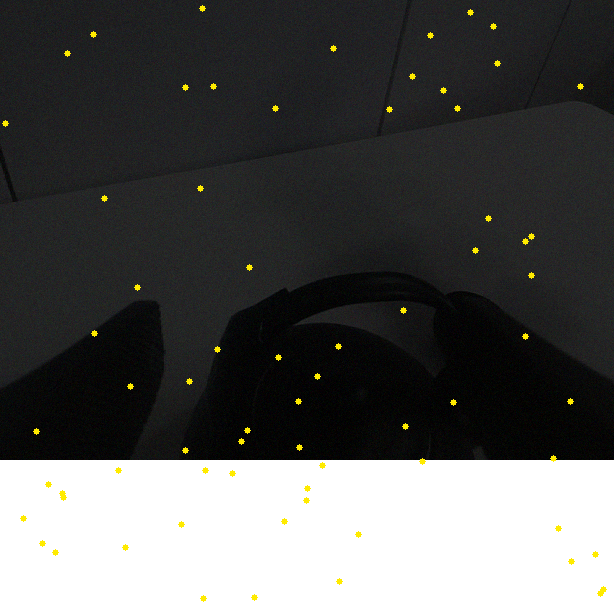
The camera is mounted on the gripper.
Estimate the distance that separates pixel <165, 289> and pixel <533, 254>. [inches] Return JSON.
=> {"estimate_in": 12.1}
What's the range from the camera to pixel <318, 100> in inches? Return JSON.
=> {"estimate_in": 24.3}
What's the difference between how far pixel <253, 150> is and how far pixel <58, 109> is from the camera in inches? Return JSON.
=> {"estimate_in": 5.5}
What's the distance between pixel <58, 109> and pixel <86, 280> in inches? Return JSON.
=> {"estimate_in": 5.8}
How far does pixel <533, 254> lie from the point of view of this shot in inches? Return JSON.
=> {"estimate_in": 19.8}
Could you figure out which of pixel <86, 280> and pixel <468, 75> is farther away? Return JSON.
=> {"estimate": "pixel <468, 75>"}
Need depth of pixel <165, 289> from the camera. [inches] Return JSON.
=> {"estimate_in": 16.9}
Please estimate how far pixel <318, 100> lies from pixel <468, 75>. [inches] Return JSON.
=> {"estimate_in": 8.8}
